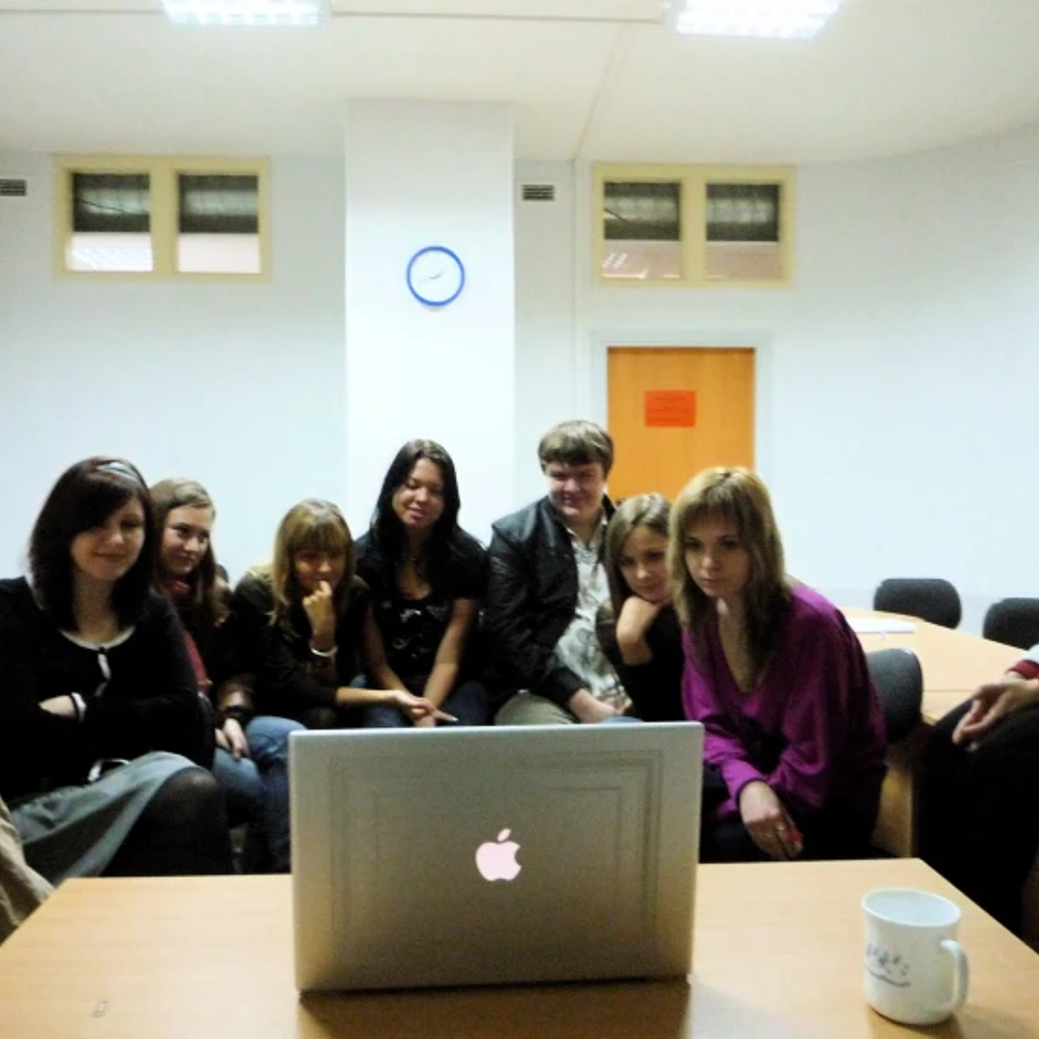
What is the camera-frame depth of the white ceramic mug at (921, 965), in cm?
87.2
